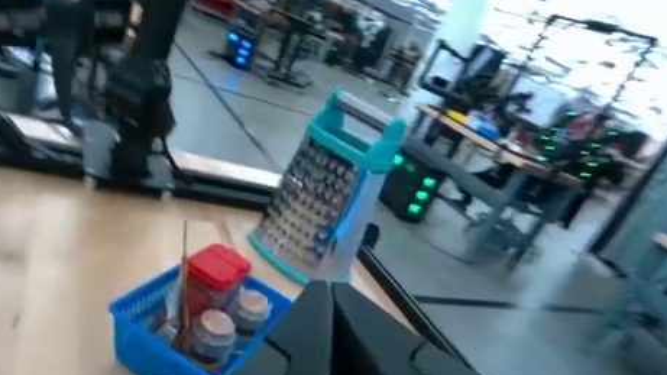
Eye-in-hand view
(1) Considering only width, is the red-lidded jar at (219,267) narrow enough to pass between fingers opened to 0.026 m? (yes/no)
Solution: No.
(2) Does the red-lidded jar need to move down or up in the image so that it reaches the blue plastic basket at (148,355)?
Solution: Down.
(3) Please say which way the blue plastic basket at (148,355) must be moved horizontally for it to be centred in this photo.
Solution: Right.
